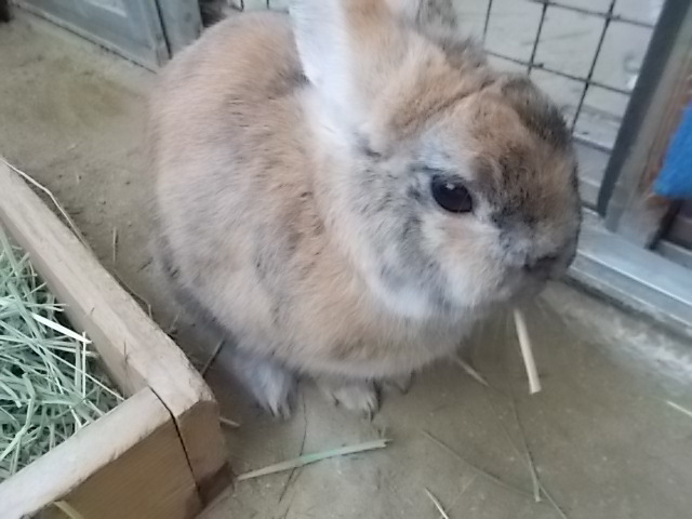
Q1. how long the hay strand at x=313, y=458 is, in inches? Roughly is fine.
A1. 3

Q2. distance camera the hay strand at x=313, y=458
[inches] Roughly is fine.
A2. 21

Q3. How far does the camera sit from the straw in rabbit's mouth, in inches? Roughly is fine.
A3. 19

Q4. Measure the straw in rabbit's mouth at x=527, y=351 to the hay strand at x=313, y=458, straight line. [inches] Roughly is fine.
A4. 4

